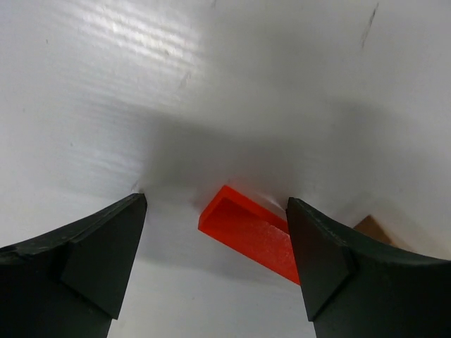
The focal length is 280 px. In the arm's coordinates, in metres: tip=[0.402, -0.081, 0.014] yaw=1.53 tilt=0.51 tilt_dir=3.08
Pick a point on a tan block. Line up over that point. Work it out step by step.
Tan block: at (372, 228)
Going straight down, the gripper lands at: (214, 202)
Offset right in the image ≈ 0.090 m
Offset up in the image ≈ -0.015 m
Image right, in the arm's axes = (cos(yaw), sin(yaw)) = (cos(1.53), sin(1.53)) = (0.041, 0.999)
Image up, in the arm's axes = (-sin(yaw), cos(yaw)) = (-0.999, 0.041)
Move = offset right × image right + offset up × image up = 0.090 × (0.041, 0.999) + (-0.015) × (-0.999, 0.041) = (0.019, 0.089) m
New position = tip + move = (0.402, -0.081) + (0.019, 0.089) = (0.421, 0.008) m
Length of the move = √(0.019² + 0.089²) = 0.091 m
Lined up before the move (within 0.02 m)? 0.091 ≥ 0.02, so no
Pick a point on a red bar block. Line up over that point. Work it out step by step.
Red bar block: at (250, 236)
Going straight down, the gripper lands at: (214, 202)
Offset right in the image ≈ 0.020 m
Offset up in the image ≈ -0.016 m
Image right, in the arm's axes = (cos(yaw), sin(yaw)) = (cos(1.53), sin(1.53)) = (0.041, 0.999)
Image up, in the arm's axes = (-sin(yaw), cos(yaw)) = (-0.999, 0.041)
Move = offset right × image right + offset up × image up = 0.020 × (0.041, 0.999) + (-0.016) × (-0.999, 0.041) = (0.017, 0.019) m
New position = tip + move = (0.402, -0.081) + (0.017, 0.019) = (0.419, -0.062) m
Length of the move = √(0.017² + 0.019²) = 0.025 m
Lined up before the move (within 0.02 m)? 0.025 ≥ 0.02, so no
